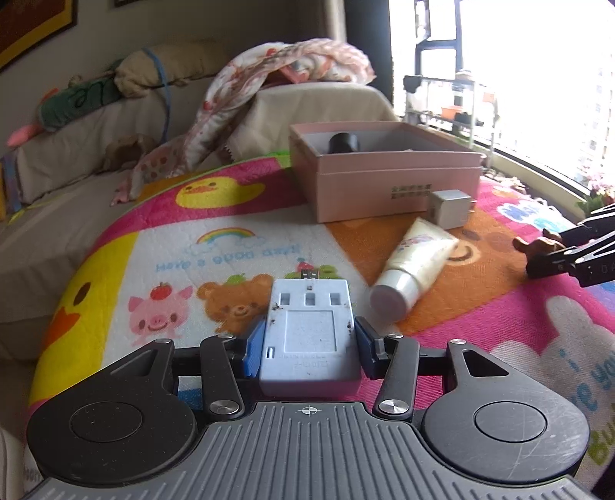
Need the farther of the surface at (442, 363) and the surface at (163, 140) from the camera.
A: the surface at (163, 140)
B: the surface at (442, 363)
A
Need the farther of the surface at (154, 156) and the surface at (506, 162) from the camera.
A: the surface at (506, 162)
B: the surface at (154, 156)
A
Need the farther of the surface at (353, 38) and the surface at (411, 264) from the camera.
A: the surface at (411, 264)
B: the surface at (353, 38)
B
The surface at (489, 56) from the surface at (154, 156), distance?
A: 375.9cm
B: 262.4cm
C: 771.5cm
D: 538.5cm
B
